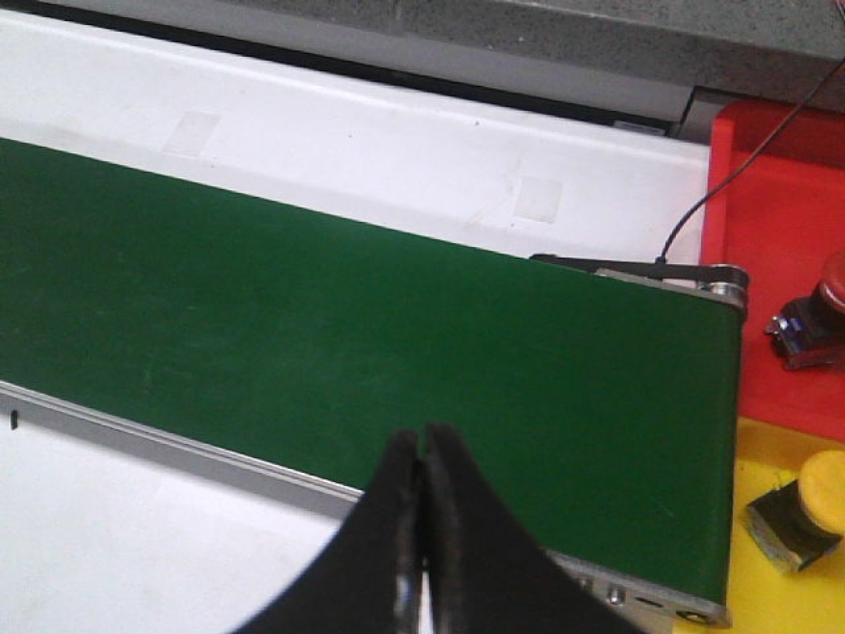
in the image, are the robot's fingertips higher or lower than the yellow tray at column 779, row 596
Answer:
Higher
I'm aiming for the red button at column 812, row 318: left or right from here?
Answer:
Right
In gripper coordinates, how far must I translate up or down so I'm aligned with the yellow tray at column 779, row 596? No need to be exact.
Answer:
Down by 18 cm
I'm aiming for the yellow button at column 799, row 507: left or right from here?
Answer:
Right
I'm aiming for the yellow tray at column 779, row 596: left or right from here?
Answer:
Right
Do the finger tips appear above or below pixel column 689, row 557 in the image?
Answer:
Above
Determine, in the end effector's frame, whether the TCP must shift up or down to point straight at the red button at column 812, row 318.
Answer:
Down
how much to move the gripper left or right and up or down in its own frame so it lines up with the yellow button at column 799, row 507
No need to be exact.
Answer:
Right by 17 cm / down by 12 cm
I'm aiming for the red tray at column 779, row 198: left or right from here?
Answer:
Right
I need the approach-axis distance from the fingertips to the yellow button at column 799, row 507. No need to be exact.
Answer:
14 cm
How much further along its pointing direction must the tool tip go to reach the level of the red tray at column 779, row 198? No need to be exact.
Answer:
35 cm
